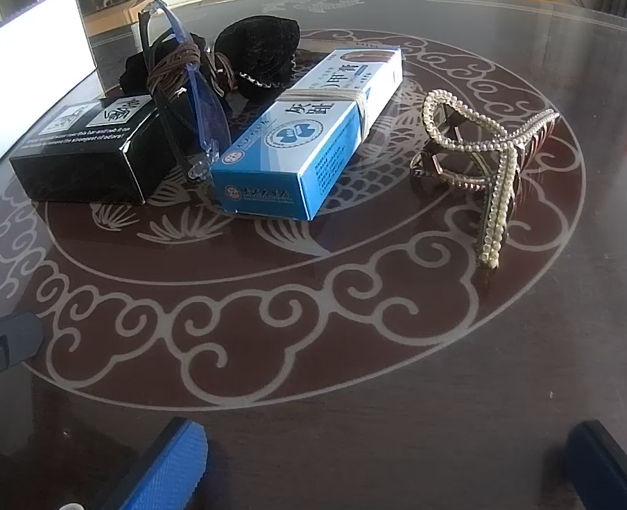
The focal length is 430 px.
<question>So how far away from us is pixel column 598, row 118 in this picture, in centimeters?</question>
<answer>21.9 centimeters</answer>
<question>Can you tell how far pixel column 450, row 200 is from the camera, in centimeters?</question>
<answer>17.4 centimeters</answer>
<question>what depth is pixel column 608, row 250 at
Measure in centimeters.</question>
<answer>14.6 centimeters</answer>
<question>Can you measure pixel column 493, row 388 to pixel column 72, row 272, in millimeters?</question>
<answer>182 millimeters</answer>
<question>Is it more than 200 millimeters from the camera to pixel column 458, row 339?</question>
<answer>no</answer>
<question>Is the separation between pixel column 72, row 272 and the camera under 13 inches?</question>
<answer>yes</answer>
